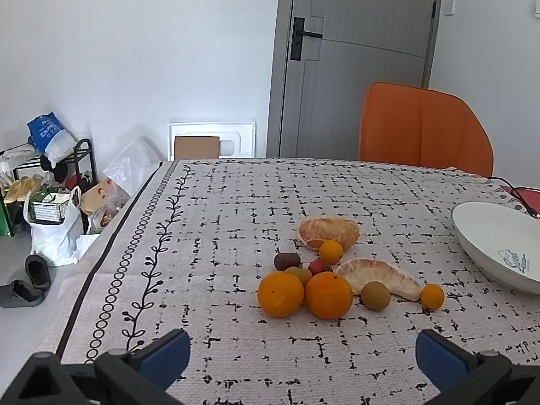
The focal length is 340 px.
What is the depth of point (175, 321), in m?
0.27
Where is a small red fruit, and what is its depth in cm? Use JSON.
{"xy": [320, 267], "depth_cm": 32.2}
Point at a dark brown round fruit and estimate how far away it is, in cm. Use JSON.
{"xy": [286, 260], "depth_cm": 33.3}
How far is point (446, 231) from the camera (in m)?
0.45
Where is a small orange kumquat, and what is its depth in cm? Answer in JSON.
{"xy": [432, 296], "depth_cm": 30.8}
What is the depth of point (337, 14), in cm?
145.2
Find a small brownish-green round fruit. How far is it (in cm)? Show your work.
Position in the image: (376, 296)
Edge pixels: (360, 296), (390, 296)
Apparent size = 390 − 360 = 30 px
Physical size ≈ 2.8 cm
Distance from the camera = focal length × physical size ÷ apparent size = 340 × 2.8 ÷ 30 = 31.7 cm
